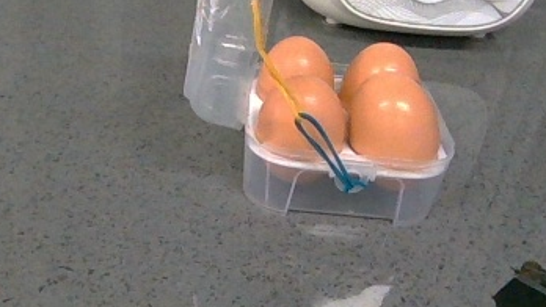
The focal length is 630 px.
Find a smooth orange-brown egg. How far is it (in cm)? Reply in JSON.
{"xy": [394, 113], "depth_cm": 28.4}
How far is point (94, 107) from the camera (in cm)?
38.8
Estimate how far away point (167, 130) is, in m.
0.37
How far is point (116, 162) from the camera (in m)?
0.34
